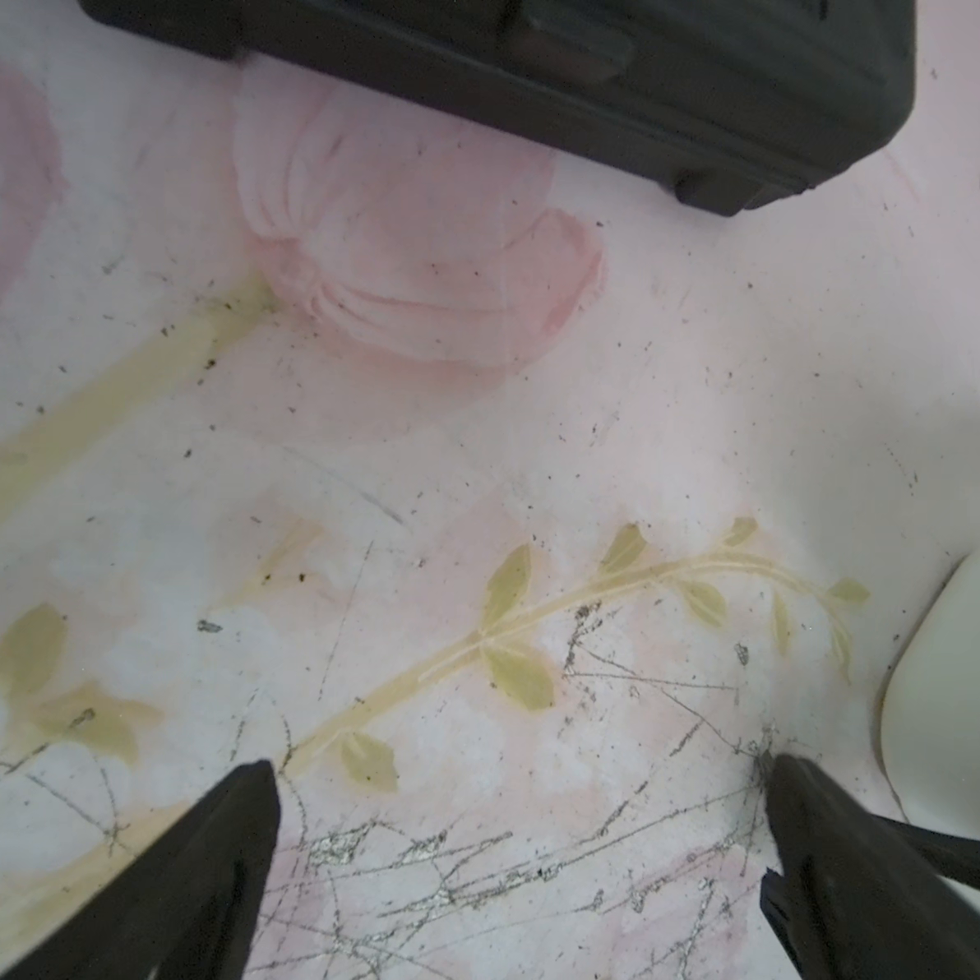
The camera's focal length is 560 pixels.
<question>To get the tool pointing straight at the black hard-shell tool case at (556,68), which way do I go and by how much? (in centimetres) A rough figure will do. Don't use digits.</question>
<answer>One centimetre right, eleven centimetres up.</answer>
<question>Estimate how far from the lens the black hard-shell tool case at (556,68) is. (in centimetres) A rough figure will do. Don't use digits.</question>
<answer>Thirteen centimetres.</answer>
